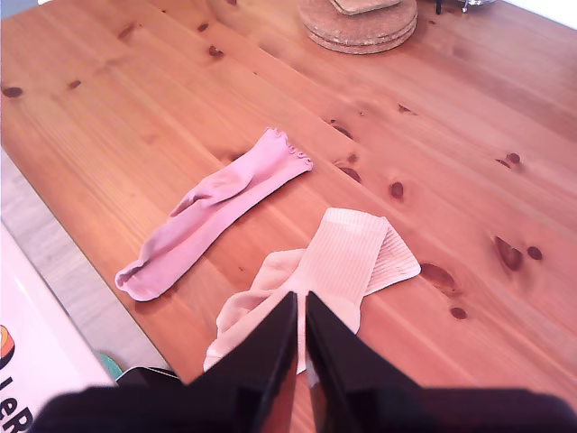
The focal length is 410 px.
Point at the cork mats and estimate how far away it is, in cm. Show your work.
Position in the image: (360, 26)
Opposite edges: (306, 27), (415, 27)
Apparent size = 415 - 306 = 109 px
Actual size ≈ 16.5 cm
Distance from the camera = focal length × actual size / apparent size = 410 × 16.5 / 109 = 62.1 cm
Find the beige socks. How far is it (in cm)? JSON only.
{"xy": [338, 262], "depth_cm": 39.5}
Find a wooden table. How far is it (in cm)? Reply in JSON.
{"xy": [135, 100], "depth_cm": 55.9}
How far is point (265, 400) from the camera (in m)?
0.08
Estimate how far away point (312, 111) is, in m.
0.54
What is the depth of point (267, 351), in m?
0.09
